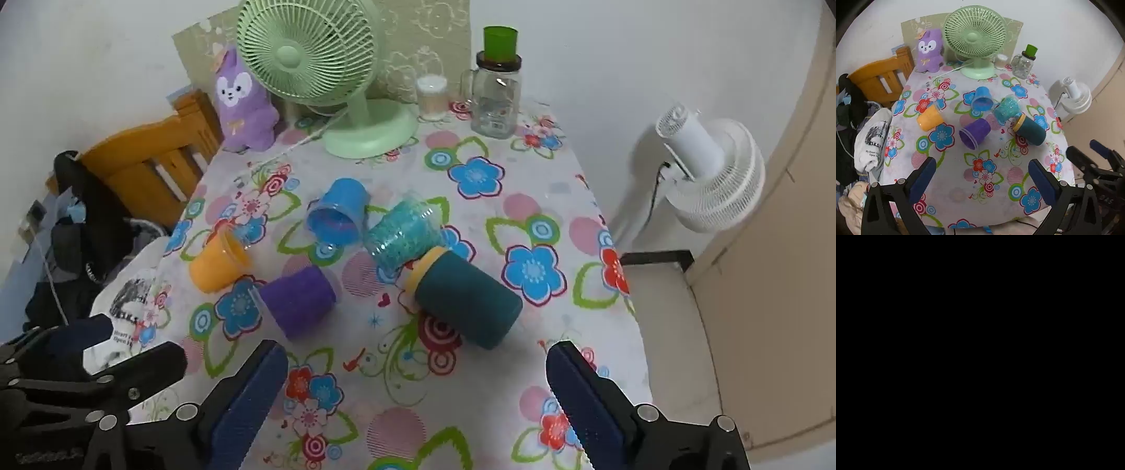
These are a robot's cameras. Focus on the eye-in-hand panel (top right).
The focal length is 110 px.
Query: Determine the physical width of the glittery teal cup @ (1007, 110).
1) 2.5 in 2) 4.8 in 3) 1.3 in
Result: 1
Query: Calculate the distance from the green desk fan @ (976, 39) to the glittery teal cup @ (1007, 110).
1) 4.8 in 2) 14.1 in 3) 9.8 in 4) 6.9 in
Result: 3
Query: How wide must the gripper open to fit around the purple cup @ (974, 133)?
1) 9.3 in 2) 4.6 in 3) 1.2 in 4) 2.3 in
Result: 4
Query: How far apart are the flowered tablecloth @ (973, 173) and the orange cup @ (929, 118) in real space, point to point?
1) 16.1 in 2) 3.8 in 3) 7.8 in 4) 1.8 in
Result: 3
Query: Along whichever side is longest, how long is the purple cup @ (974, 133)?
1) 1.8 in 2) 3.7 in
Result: 2
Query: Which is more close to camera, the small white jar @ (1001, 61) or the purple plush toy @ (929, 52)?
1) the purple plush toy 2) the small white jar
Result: 1
